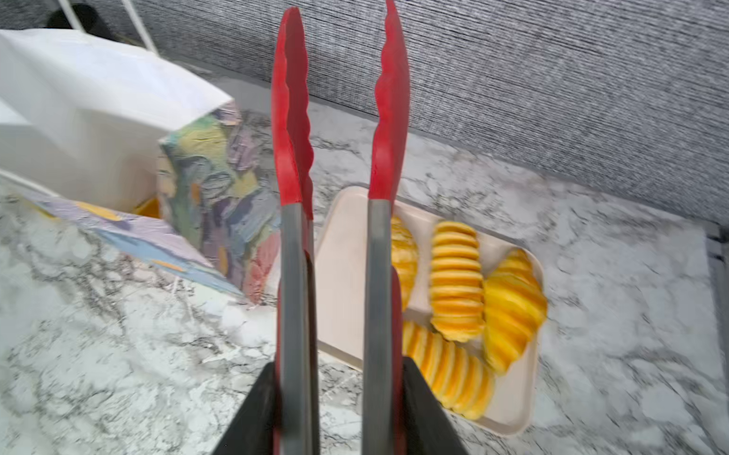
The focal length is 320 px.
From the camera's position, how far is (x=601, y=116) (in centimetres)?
45.7

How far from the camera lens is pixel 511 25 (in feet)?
1.236

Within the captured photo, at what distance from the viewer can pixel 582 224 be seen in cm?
51.3

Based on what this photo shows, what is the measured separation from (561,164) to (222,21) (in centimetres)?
60.8

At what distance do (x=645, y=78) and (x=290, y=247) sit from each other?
0.492m

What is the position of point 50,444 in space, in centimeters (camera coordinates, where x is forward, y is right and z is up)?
(34.9, -36.0, -23.1)

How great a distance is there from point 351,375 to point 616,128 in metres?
0.475

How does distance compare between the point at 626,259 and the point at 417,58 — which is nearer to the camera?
the point at 417,58

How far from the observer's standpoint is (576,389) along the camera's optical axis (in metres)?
0.434

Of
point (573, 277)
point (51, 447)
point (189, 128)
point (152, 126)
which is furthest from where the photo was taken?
point (573, 277)

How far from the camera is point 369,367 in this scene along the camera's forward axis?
0.292 ft

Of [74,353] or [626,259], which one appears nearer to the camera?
[74,353]

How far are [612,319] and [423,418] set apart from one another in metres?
0.510

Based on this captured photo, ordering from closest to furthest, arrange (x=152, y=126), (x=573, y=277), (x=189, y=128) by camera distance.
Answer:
(x=189, y=128) → (x=152, y=126) → (x=573, y=277)

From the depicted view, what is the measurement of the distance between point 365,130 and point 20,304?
1.779 ft

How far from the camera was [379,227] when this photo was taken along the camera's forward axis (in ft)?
0.320

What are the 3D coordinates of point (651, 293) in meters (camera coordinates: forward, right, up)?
(0.487, 0.395, -0.083)

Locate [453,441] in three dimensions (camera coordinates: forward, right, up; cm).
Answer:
(7.2, 1.8, -4.1)

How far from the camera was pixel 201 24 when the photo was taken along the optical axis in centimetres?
51.1

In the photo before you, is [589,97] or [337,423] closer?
[337,423]

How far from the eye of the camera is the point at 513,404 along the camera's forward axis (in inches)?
16.45

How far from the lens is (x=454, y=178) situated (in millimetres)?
519
